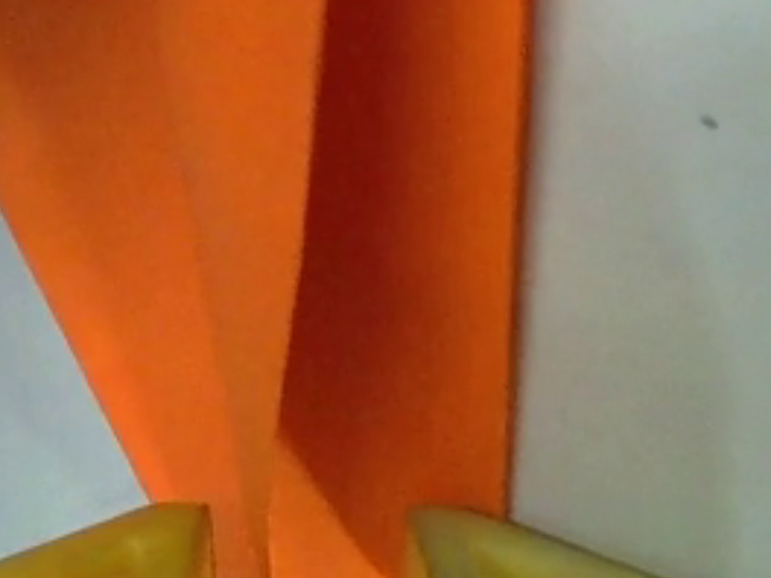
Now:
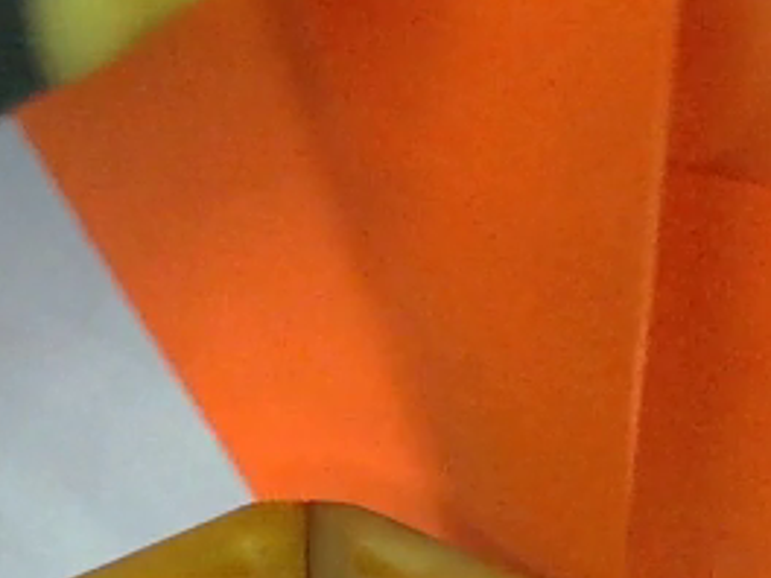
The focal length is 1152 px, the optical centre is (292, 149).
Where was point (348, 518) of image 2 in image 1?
moved
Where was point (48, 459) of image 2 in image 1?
out of view
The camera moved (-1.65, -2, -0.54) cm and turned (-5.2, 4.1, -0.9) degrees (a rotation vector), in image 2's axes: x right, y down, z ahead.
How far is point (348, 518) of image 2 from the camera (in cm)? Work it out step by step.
In image 1: it moved, so can't triangulate
Depth by eye ≈ 8.6 cm
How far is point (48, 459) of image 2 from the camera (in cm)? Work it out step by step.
In image 1: out of view, so can't triangulate
Depth by eye ≈ 15.5 cm
